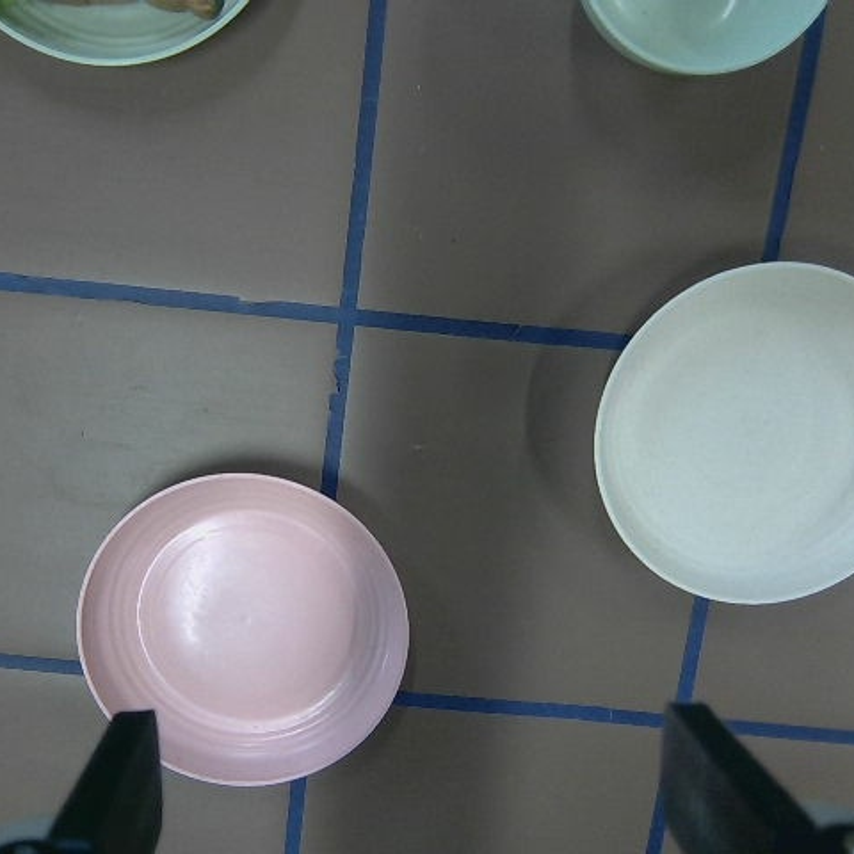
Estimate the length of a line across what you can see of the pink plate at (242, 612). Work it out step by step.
True size ≈ 20.1 cm
Edges: (129, 514), (358, 743)
Size in pixels = sqrt((358 - 129)^2 + (743 - 514)^2) = 324 px
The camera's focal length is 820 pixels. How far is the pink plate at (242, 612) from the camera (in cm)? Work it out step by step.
Distance = focal length * true size / size in pixels = 820 * 20.1 / 324 = 50.9 cm
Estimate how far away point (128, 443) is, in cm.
50.3
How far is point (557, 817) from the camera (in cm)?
54.9
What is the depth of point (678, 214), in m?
0.478
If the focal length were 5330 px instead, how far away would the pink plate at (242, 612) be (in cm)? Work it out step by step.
Distance = focal length * true size / size in pixels = 5330 * 20.1 / 324 = 330.7 cm
